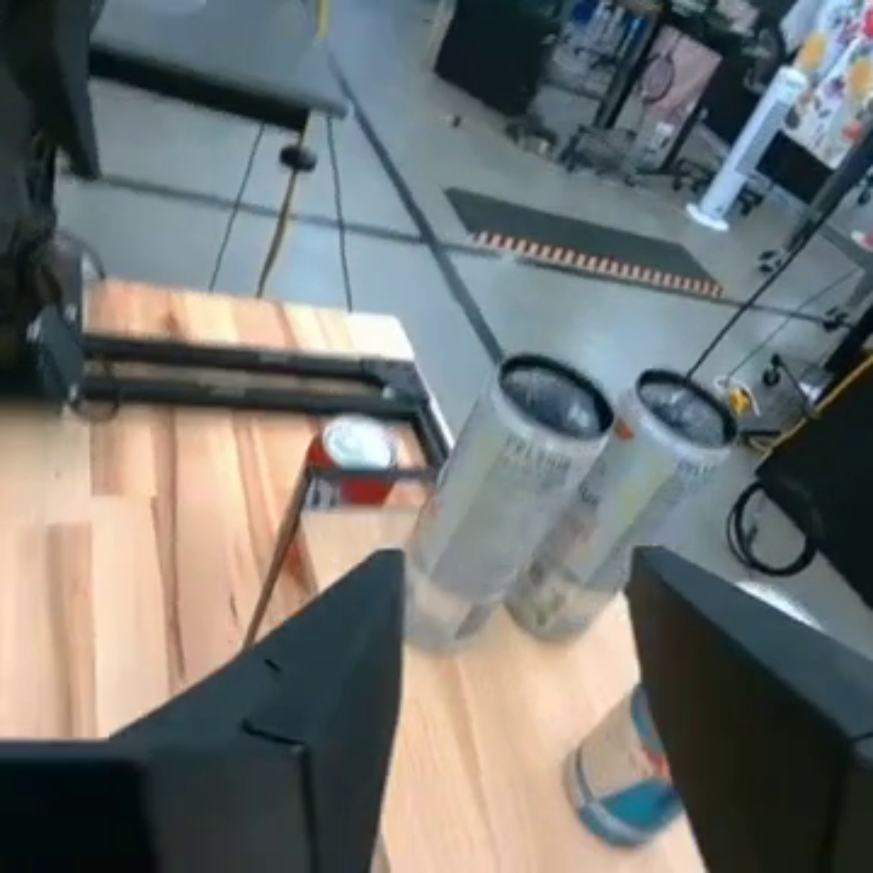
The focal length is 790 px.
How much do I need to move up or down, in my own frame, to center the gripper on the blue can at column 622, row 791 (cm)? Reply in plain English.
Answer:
The blue can at column 622, row 791 is 20.7 cm down.
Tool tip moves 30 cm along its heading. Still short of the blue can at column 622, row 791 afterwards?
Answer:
no
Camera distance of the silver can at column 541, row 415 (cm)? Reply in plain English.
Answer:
That's 32.0 cm.
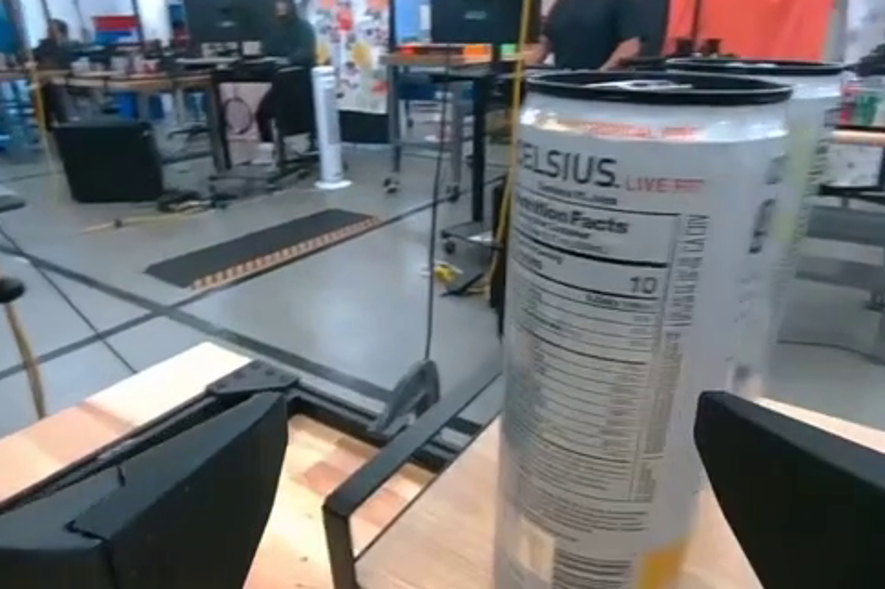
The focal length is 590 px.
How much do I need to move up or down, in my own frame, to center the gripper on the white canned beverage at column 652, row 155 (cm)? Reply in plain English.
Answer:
The white canned beverage at column 652, row 155 is 4.5 cm up.
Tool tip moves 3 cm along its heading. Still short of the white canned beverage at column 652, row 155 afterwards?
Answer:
no
